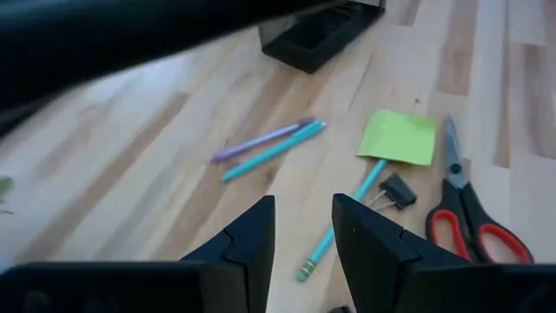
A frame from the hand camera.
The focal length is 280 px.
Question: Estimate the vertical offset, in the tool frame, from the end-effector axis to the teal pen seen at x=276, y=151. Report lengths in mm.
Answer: 49 mm down

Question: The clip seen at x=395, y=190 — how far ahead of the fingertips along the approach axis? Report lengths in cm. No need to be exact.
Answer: 15 cm

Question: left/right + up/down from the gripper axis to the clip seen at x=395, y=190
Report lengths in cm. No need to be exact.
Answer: 10 cm right, 7 cm down

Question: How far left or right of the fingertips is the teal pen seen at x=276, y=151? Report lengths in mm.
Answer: 15 mm left

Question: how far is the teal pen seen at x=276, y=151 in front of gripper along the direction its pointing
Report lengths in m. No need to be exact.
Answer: 0.22 m

